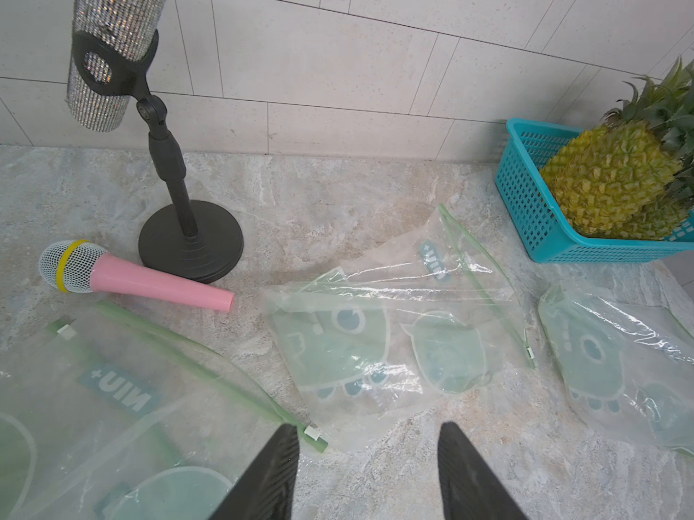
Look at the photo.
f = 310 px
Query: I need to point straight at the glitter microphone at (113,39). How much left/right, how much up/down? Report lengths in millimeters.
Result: 160 millimetres to the left and 115 millimetres up
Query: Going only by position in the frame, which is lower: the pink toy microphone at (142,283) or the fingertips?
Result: the fingertips
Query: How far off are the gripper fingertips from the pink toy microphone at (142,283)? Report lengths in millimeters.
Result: 318 millimetres
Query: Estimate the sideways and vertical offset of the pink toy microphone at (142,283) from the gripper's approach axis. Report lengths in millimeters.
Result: 231 millimetres to the left and 75 millimetres down
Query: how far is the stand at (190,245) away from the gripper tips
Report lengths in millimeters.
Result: 344 millimetres
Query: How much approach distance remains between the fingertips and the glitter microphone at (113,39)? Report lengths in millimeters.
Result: 167 millimetres
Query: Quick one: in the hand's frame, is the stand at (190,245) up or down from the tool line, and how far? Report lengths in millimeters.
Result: 63 millimetres down
